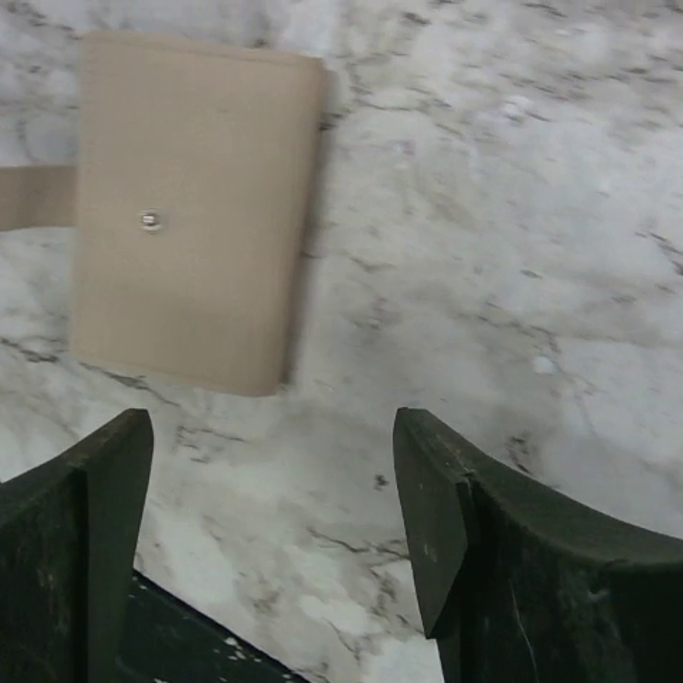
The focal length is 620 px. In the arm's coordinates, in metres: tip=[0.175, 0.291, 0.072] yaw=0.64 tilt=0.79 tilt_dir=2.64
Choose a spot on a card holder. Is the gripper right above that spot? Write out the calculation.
Card holder: at (182, 198)
Where the gripper would land: (349, 371)
Gap right in the picture ≈ -0.048 m
Gap up in the picture ≈ 0.056 m
Picture right, in the arm's axes = (cos(yaw), sin(yaw)) = (cos(0.64), sin(0.64)) = (0.802, 0.597)
Picture up, in the arm's axes = (-sin(yaw), cos(yaw)) = (-0.597, 0.802)
Move = gap right × picture right + gap up × picture up = -0.048 × (0.802, 0.597) + 0.056 × (-0.597, 0.802) = (-0.072, 0.016) m
New position = tip + move = (0.175, 0.291) + (-0.072, 0.016) = (0.103, 0.307) m
Length of the move = √((-0.072)² + 0.016²) = 0.074 m
Lined up (within 0.02 m)? 0.074 ≥ 0.02, so no
